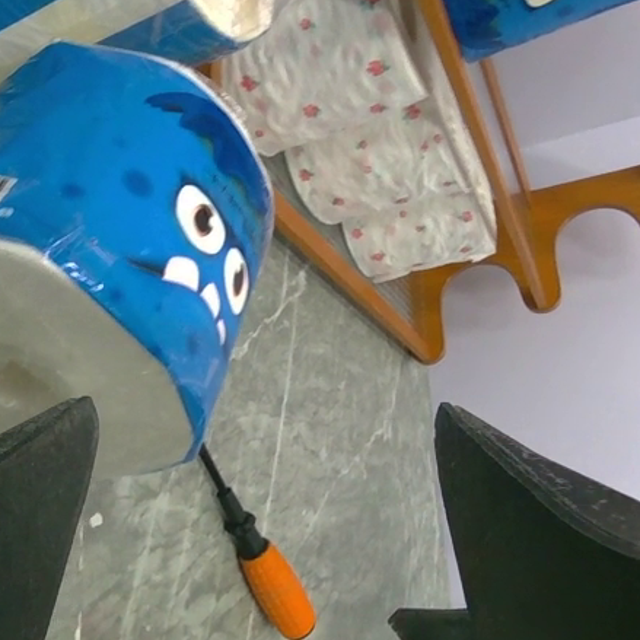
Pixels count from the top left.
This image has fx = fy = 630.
### I need the distance between the fingertips and the screwdriver at <274, 585>.
roughly 24.1cm

